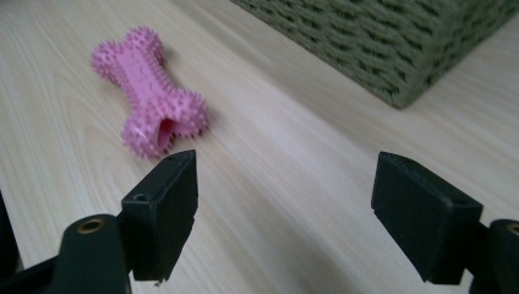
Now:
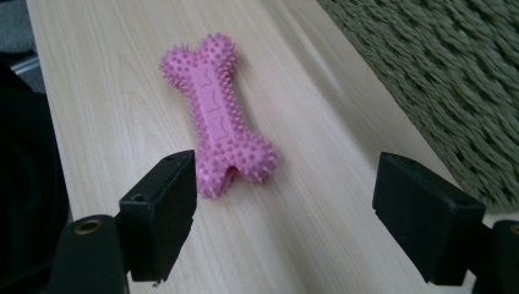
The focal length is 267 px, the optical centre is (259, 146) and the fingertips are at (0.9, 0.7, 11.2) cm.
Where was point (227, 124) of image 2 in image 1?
[155, 86]
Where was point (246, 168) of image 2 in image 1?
[177, 114]
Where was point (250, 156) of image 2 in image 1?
[179, 104]
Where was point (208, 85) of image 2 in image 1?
[135, 63]
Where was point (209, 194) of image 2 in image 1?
[147, 146]
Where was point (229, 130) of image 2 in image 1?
[158, 90]
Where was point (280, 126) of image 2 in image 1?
[212, 91]
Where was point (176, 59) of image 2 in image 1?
[104, 50]
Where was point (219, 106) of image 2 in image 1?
[146, 75]
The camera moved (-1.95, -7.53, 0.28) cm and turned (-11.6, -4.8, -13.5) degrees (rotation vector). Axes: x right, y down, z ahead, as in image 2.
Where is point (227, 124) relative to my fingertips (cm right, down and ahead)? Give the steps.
Same point in image 1: (155, 86)
Lens distortion: small
Without the rotation = (155, 86) rotated by (11.6, 4.8, 13.5) degrees = (197, 7)
Disparity in y = 7 − 124 = -117 px
Pixels from centre = 7 − 146 = -139 px
Depth = (focal length × move down − pixels from centre × move ahead) ÷ disparity = (267 × (-7.53) − (-139) × 0.28) ÷ (-117) = (-2010.51 − (-38.92)) ÷ (-117) = -1971.59 ÷ (-117) = 16.9 cm
Right of the camera = (x − centre x) × depth ÷ focal length = (227 − 259) × 16.9 ÷ 267 = -2.0 cm
Down from the camera = (y − centre y) × depth ÷ focal length = (124 − 146) × 16.9 ÷ 267 = -1.4 cm
Offset = (right, down, depth) − fingertips = (-2.0, -1.4, 16.9) − (0.9, 0.7, 11.2) = (-2.9, -2.1, 5.7) cm
Between the fingers? no
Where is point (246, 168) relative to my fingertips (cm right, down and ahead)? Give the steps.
Same point in image 1: (177, 114)
Lens distortion: small
Without the rotation = (177, 114) rotated by (11.6, 4.8, 13.5) degrees = (214, 42)
Disparity in y = 42 − 168 = -126 px
Pixels from centre = 42 − 146 = -104 px
Depth = (focal length × move down − pixels from centre × move ahead) ÷ disparity = (267 × (-7.53) − (-104) × 0.28) ÷ (-126) = (-2010.51 − (-29.12)) ÷ (-126) = -1981.39 ÷ (-126) = 15.7 cm
Right of the camera = (x − centre x) × depth ÷ focal length = (246 − 259) × 15.7 ÷ 267 = -0.8 cm
Down from the camera = (y − centre y) × depth ÷ focal length = (168 − 146) × 15.7 ÷ 267 = 1.3 cm
Offset = (right, down, depth) − fingertips = (-0.8, 1.3, 15.7) − (0.9, 0.7, 11.2) = (-1.7, 0.6, 4.5) cm
Between the fingers? no
